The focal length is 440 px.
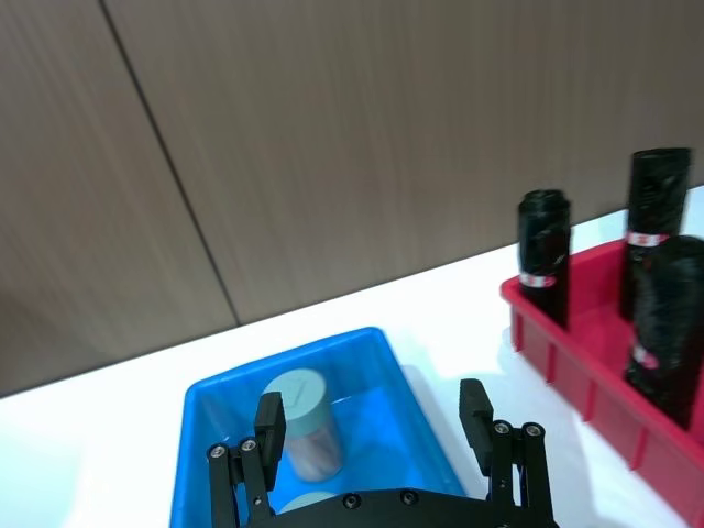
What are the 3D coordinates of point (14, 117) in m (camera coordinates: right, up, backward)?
(-0.324, 0.136, -0.411)

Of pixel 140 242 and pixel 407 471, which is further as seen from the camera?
pixel 140 242

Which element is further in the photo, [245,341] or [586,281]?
[245,341]

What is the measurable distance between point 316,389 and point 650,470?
23.3 cm

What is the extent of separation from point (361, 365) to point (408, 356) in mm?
78

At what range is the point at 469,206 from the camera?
564 mm

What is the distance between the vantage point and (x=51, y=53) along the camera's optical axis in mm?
397

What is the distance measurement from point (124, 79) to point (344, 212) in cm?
26.7

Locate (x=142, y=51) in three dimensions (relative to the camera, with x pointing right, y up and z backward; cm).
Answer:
(-20.3, 20.0, -41.3)

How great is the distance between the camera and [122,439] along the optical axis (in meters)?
0.43

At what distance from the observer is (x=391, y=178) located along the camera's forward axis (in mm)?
524

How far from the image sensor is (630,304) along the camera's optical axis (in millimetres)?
418

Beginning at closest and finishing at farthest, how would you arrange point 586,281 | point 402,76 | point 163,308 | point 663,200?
1. point 663,200
2. point 586,281
3. point 402,76
4. point 163,308

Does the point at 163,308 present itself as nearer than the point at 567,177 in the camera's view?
Yes

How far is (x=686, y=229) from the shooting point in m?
0.56

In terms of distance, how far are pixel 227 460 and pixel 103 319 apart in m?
0.44

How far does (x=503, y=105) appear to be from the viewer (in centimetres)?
51.8

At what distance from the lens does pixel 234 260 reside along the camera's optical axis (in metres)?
0.52

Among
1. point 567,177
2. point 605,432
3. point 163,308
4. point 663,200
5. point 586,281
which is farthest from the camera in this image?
point 567,177

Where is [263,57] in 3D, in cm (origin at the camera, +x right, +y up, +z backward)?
(-9.2, 20.5, -44.0)

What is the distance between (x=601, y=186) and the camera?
23.68 inches

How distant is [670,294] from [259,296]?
429 mm

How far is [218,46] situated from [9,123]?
21.3cm
